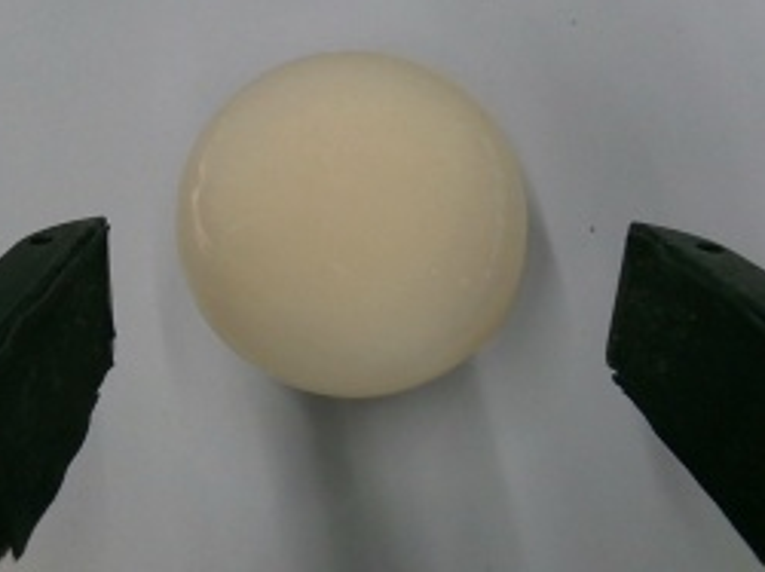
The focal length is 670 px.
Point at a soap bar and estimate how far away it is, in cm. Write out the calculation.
Pixel: (353, 218)
Endpoints: (179, 224), (527, 224)
Apparent size = 527 - 179 = 348 px
Actual size ≈ 6.3 cm
Distance = focal length · actual size / apparent size = 670 · 6.3 / 348 = 12.1 cm
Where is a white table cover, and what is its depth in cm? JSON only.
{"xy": [641, 22], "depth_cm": 15.8}
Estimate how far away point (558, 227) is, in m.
0.15
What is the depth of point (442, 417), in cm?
13.9
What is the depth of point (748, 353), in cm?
6.7
